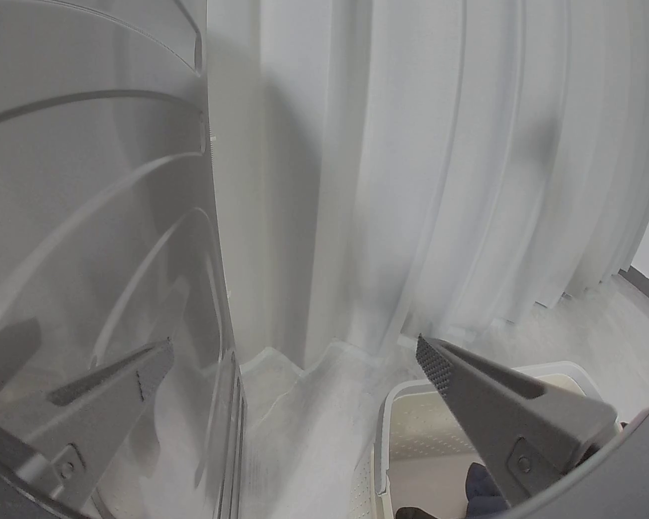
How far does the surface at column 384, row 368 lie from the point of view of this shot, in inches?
about 29.4in
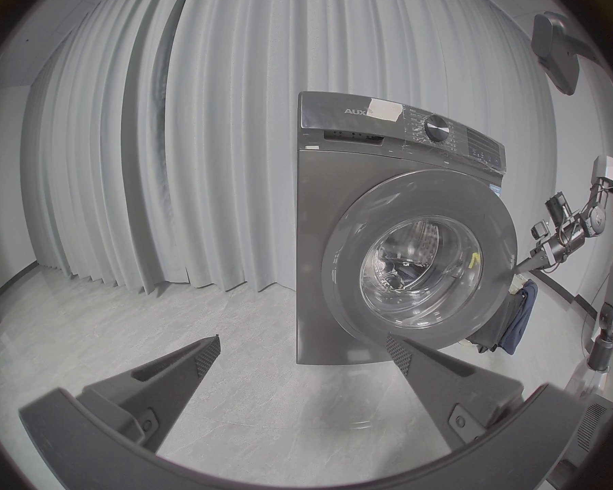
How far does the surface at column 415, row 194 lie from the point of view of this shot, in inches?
about 13.0in
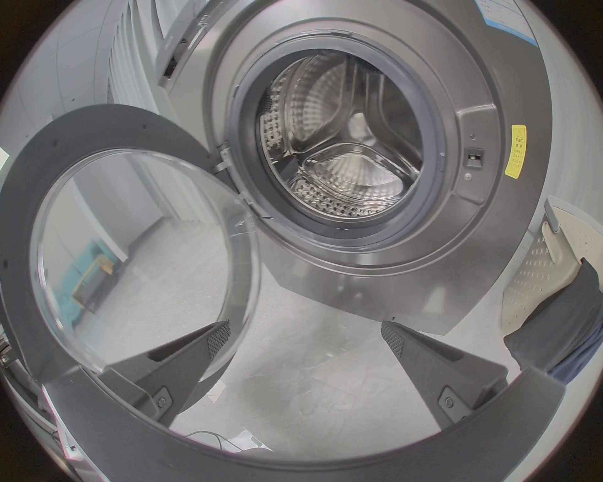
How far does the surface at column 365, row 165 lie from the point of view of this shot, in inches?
about 16.9in
